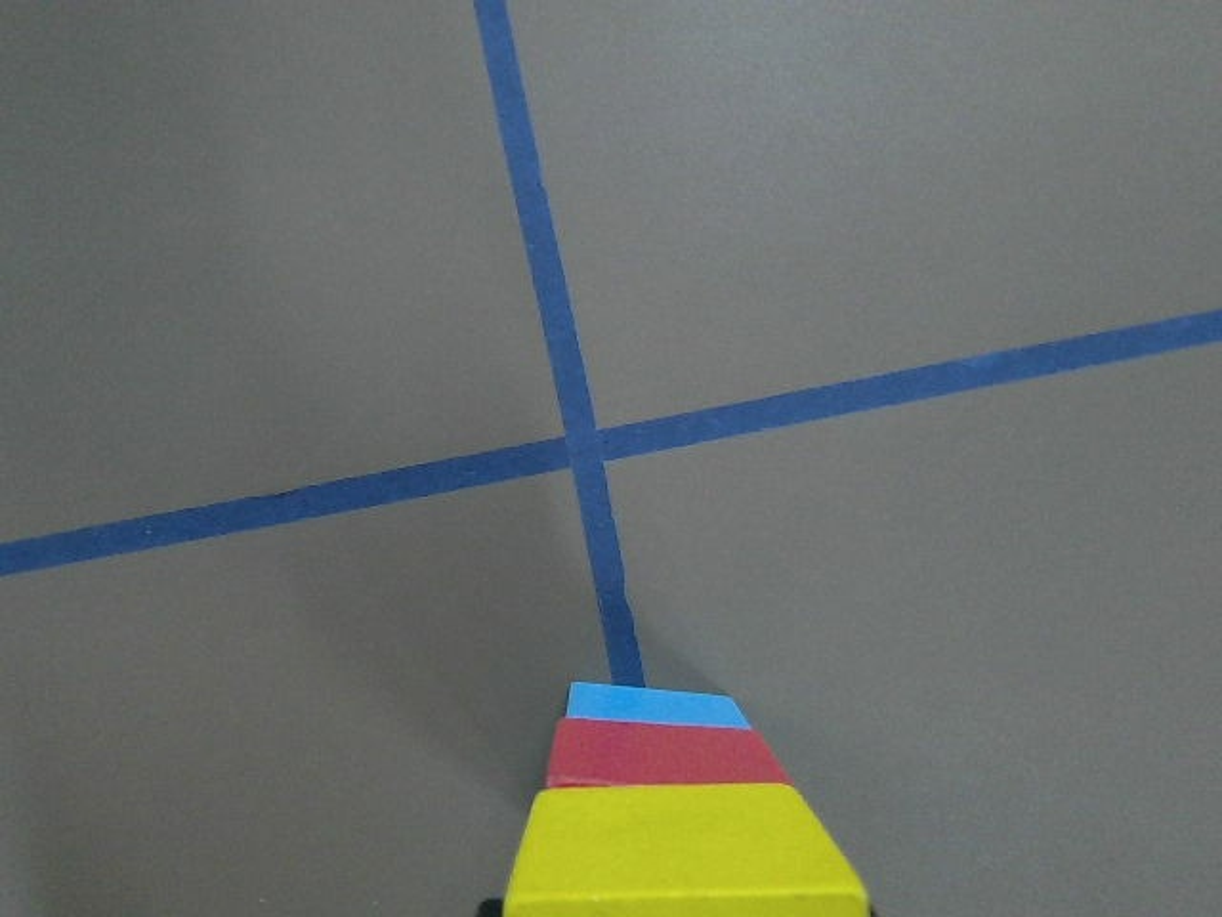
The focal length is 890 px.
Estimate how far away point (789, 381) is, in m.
0.276
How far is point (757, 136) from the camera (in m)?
0.278
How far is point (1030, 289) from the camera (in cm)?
27.7
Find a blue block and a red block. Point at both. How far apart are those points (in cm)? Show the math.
Blue block: at (592, 702), depth: about 25.0 cm
Red block: at (596, 753), depth: about 20.1 cm
Offset in the image plane: about 0.3 cm
Depth offset = 25.0 - 20.1 = 4.9 cm
Distance = sqrt(offset in the image plane^2 + depth offset^2) = sqrt(0.3^2 + 4.9^2) = 4.9 cm
